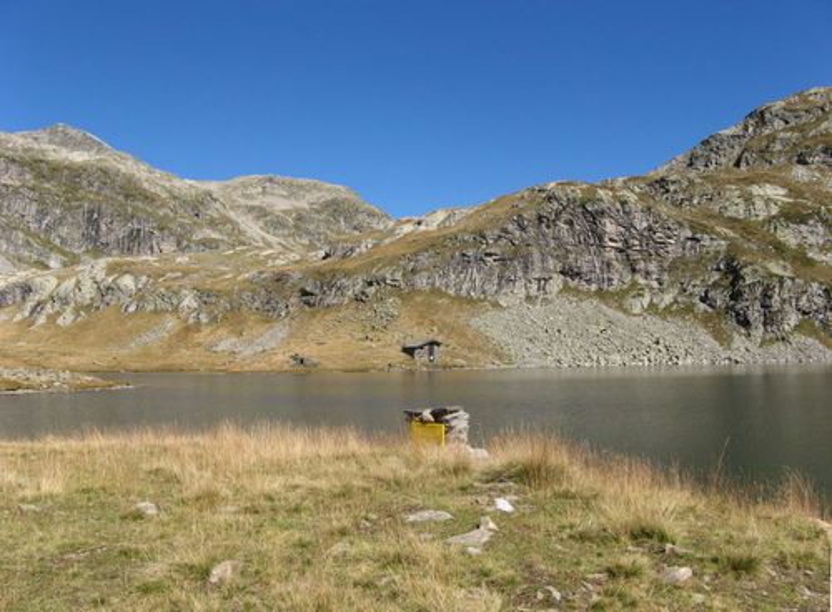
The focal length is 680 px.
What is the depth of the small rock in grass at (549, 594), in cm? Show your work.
Opposite edges: (537, 591), (562, 596)
Real size ≈ 38.2 cm
Size in pixels = √((562 - 537)² + (596 - 591)²) = 25 px
Depth = focal length · real size / size in pixels = 680 · 38.2 / 25 = 1039.0 cm
